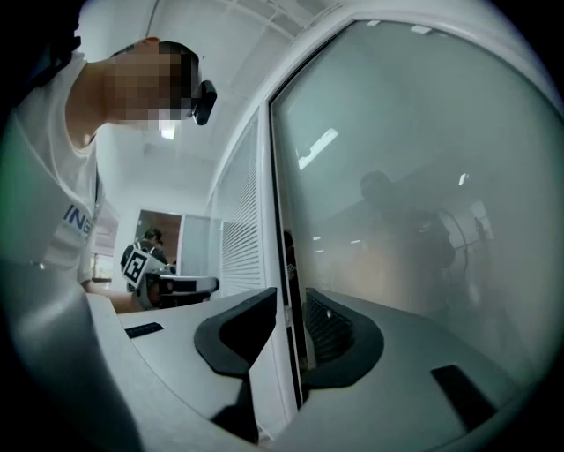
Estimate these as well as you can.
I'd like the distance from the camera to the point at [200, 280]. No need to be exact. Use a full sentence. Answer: Relative to the camera, the point at [200, 280] sits at a depth of 21 cm.
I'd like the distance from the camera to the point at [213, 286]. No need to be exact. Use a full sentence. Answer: Relative to the camera, the point at [213, 286] sits at a depth of 21 cm.
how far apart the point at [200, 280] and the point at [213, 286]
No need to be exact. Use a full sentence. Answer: Taking depth into account, the point at [200, 280] and the point at [213, 286] are 3 cm apart.
